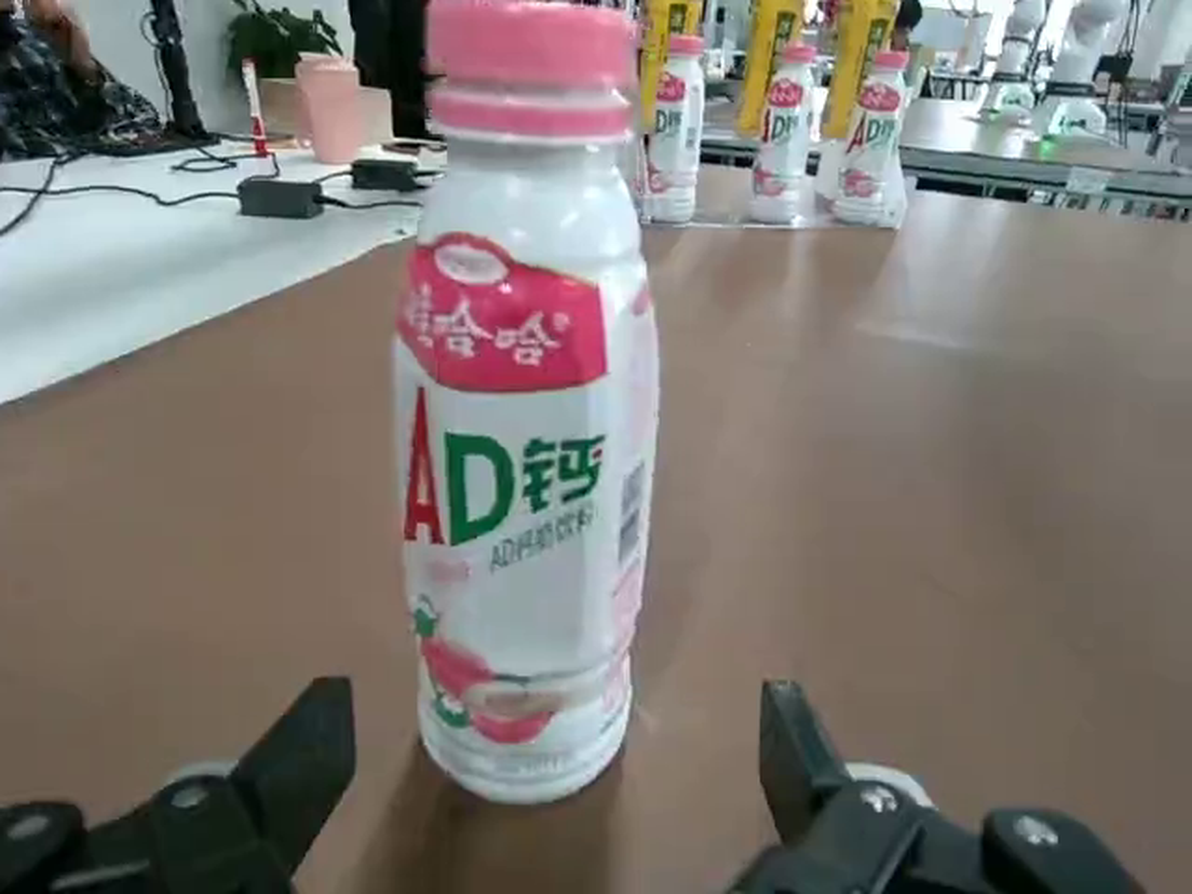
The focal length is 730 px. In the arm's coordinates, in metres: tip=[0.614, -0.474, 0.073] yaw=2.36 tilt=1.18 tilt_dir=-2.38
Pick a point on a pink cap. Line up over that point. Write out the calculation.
Pink cap: at (535, 64)
Where the gripper would land: (555, 884)
Gap right in the image ≈ -0.008 m
Gap up in the image ≈ 0.031 m
Image right, in the arm's axes = (cos(yaw), sin(yaw)) = (cos(2.36), sin(2.36)) = (-0.710, 0.704)
Image up, in the arm's axes = (-sin(yaw), cos(yaw)) = (-0.704, -0.710)
Move = gap right × image right + gap up × image up = -0.008 × (-0.710, 0.704) + 0.031 × (-0.704, -0.710) = (-0.016, -0.028) m
New position = tip + move = (0.614, -0.474) + (-0.016, -0.028) = (0.598, -0.502) m
Length of the move = √((-0.016)² + (-0.028)²) = 0.032 m
Lined up to begin with (within 0.02 m)? 0.032 ≥ 0.02, so no
